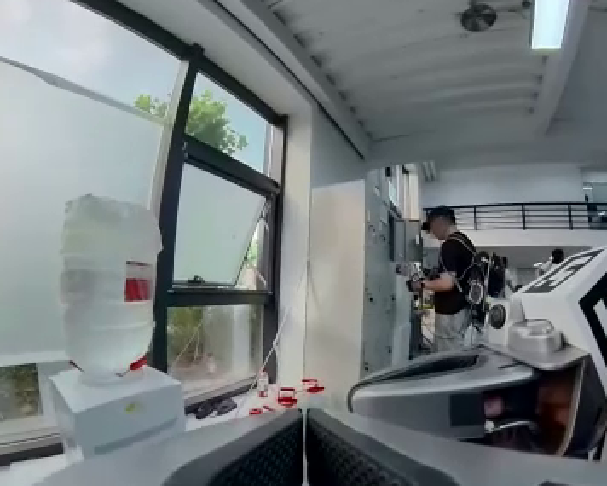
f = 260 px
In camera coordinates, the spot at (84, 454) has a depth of 0.35 meters.
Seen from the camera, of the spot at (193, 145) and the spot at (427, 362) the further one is the spot at (193, 145).
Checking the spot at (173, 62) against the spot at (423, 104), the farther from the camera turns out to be the spot at (423, 104).
